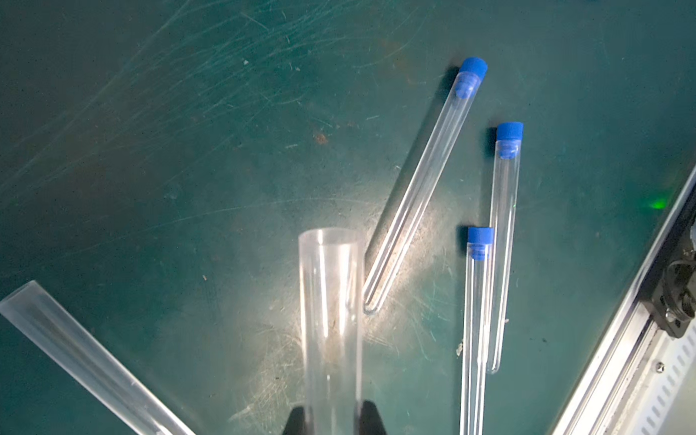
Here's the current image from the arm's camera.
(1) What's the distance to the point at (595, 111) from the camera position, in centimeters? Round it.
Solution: 26 cm
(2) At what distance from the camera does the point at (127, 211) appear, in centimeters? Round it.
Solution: 15 cm
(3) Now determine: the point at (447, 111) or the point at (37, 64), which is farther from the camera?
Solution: The point at (447, 111)
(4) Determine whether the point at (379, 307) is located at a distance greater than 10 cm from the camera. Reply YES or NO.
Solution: YES
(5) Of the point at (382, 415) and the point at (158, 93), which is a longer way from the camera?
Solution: The point at (382, 415)
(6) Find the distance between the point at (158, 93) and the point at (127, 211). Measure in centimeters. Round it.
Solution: 5 cm
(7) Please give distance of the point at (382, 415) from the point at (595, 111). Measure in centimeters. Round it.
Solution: 26 cm
